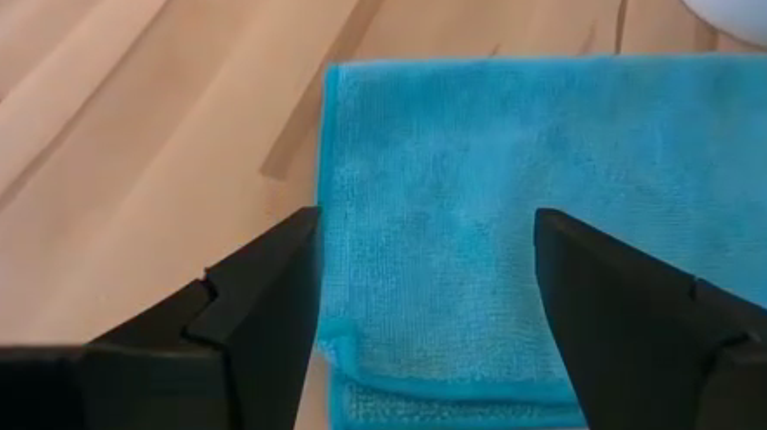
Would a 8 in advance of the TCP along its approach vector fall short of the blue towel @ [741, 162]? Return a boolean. false
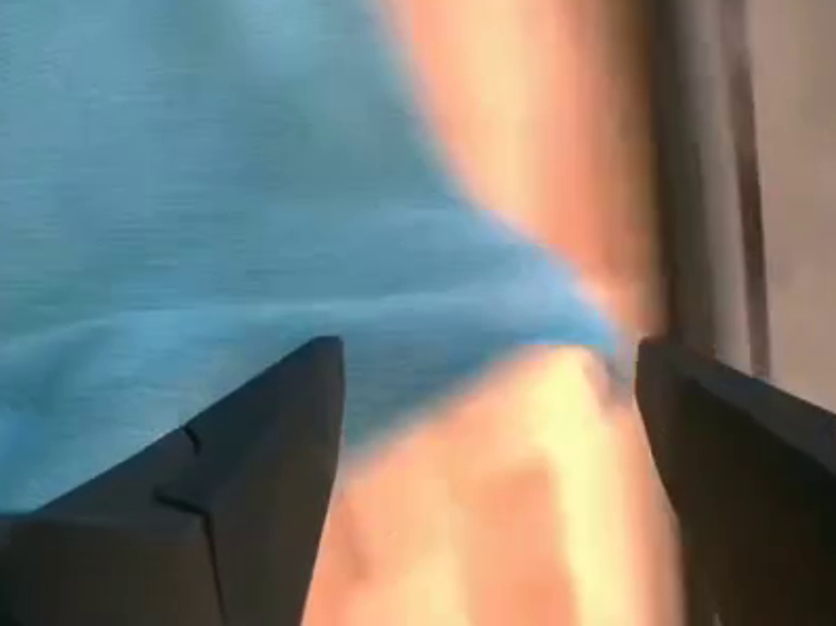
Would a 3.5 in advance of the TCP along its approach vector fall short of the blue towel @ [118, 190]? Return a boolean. false
